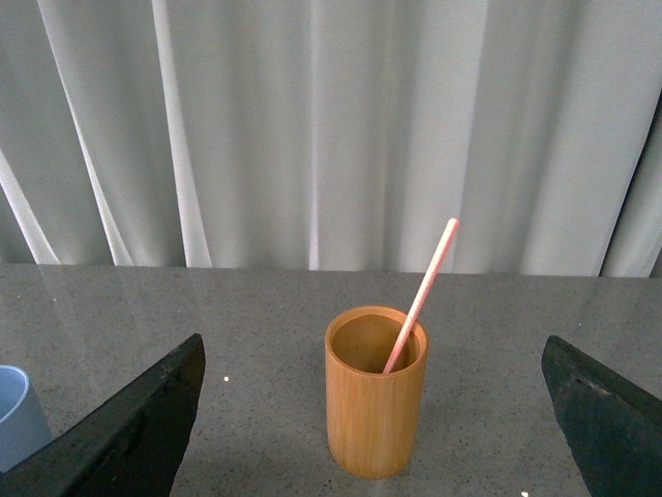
- Quick one: the spot at pixel [571, 361] or the spot at pixel [364, 275], which is farther out from the camera?
- The spot at pixel [364, 275]
- Quick one: the spot at pixel [638, 462] or the spot at pixel [140, 229], which is farther out from the camera?
- The spot at pixel [140, 229]
- Quick one: the spot at pixel [485, 371] or the spot at pixel [59, 163], which is farther out from the camera?
- The spot at pixel [59, 163]
- Report the depth value at the spot at pixel [101, 242].
- 27.2 inches
- How distant is the spot at pixel [571, 361] from the spot at pixel [140, 229]?
- 26.0 inches
